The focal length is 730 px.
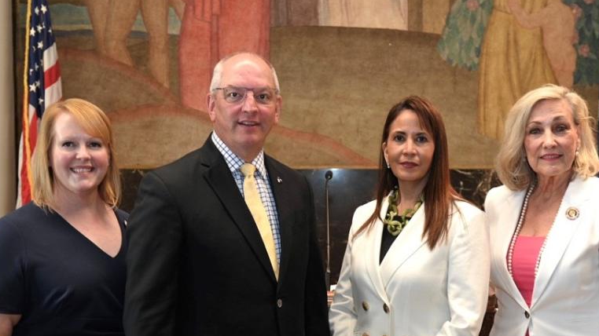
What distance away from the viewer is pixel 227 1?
19.8ft

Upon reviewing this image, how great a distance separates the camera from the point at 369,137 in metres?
6.06

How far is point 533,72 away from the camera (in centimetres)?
604

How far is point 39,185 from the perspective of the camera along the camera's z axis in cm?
228

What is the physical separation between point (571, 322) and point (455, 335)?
1.20 ft

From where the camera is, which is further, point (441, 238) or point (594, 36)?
point (594, 36)

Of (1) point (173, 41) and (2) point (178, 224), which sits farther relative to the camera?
(1) point (173, 41)

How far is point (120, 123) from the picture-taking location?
239 inches

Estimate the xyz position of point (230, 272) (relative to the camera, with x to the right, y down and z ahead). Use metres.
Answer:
(-0.19, 0.30, 2.06)

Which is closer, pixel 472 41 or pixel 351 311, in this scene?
pixel 351 311

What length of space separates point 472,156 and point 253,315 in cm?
429

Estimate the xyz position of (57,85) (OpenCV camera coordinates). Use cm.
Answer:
(-182, -62, 563)

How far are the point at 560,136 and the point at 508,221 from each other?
336 mm

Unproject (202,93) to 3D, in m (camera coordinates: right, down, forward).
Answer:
(-0.80, -0.62, 6.08)

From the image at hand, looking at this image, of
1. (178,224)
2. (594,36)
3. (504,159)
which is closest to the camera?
(178,224)

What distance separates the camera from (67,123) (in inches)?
89.8

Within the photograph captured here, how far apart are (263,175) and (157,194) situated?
0.37 m

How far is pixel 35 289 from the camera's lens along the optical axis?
2.12 meters

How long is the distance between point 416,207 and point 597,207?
22.6 inches

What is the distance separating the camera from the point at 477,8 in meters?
6.03

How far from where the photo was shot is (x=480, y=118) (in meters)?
6.04

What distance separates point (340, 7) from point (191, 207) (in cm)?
425

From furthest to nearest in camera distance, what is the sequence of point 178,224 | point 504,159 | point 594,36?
1. point 594,36
2. point 504,159
3. point 178,224
